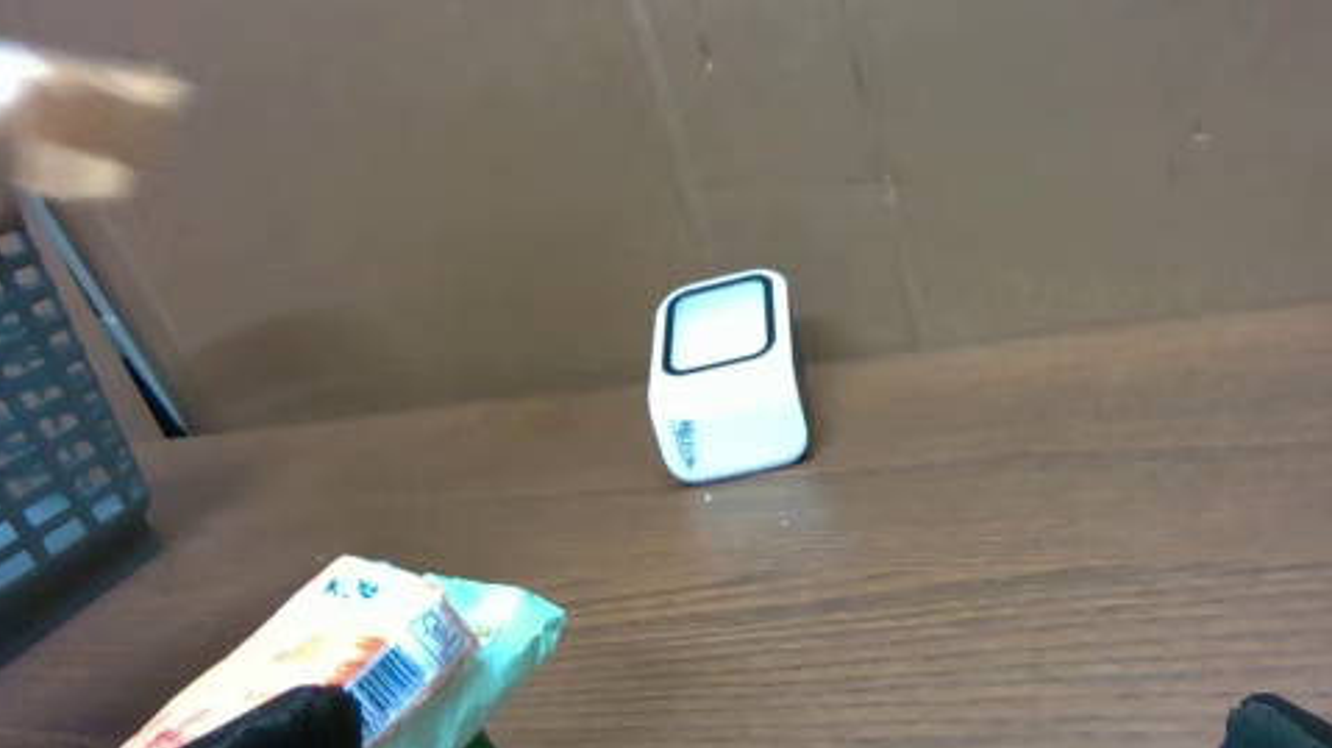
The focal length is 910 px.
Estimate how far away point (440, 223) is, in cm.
73.7
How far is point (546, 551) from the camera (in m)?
0.529
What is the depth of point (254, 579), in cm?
59.5
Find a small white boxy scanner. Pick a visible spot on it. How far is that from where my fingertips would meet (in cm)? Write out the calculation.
Where the fingertips would meet: at (791, 736), depth ≈ 9.5 cm
Small white boxy scanner: at (724, 390), depth ≈ 53.1 cm
Forward = object depth - fingertip depth = 53.1 - 9.5 = 43.6 cm
Right of the fingertips ≈ -4.0 cm
Down from the fingertips ≈ -4.3 cm
Straight-line distance = √(forward² + right² + down²) = √(43.6² + (-4.0)² + (-4.3)²) = 44.0 cm
